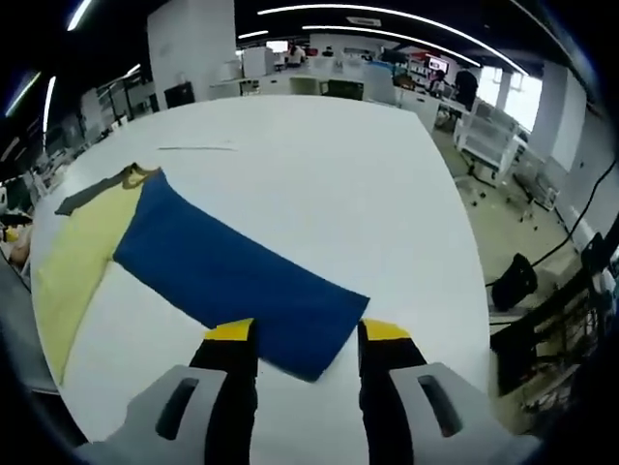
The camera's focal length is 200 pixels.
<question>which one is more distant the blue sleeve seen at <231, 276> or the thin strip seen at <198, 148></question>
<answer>the thin strip</answer>
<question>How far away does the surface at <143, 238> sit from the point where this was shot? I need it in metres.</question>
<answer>0.213 metres</answer>
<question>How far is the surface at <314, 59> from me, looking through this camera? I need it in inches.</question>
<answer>62.7 inches</answer>
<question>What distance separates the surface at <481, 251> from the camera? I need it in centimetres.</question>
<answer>111.5 centimetres</answer>
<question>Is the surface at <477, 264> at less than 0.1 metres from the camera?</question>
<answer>no</answer>
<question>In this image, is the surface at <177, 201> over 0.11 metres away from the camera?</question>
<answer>yes</answer>
